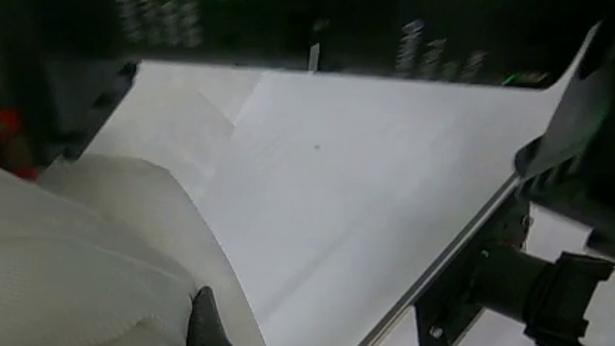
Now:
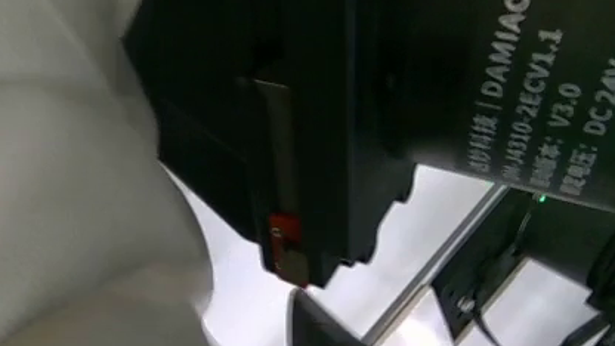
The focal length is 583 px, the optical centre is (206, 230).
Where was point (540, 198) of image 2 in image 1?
[483, 256]
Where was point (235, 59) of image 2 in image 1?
moved
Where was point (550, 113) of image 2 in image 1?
moved
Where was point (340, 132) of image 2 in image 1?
moved
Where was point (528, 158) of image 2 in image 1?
moved
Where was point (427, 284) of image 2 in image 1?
[409, 305]
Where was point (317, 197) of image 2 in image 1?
moved
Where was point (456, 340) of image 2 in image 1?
out of view
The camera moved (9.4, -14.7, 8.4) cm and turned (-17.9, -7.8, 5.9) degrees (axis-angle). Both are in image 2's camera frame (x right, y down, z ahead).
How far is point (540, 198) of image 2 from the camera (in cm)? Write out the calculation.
In image 1: (483, 256)
Lens distortion: small
Without the rotation = (483, 256) rotated by (17.9, 7.8, -5.9) degrees = (595, 27)
Disparity in y = 27 - 198 = -171 px
Pixels from centre = 27 - 230 = -203 px
Depth = (focal length * move down - pixels from centre * move ahead) / disparity = (583 * (-14.7) - (-203) * 8.4) / (-171) = (-8570.1 - (-1705.2)) / (-171) = -6864.9 / (-171) = 40.1 cm
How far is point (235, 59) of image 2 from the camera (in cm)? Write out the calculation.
In image 1: it moved, so can't triangulate
Depth by eye ~ 9.9 cm
